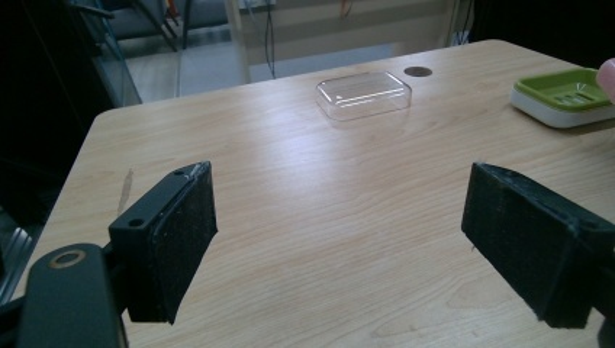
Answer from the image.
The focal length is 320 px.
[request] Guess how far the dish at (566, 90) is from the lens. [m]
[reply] Maybe 0.434 m.
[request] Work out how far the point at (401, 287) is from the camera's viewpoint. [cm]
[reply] I'd estimate 23.0 cm.
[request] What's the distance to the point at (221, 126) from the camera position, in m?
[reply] 0.441 m.
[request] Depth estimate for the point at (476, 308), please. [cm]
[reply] 21.3 cm from the camera.
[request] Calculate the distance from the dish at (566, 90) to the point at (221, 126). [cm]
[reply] It comes to 48.3 cm.
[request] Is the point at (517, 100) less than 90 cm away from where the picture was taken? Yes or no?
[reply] yes
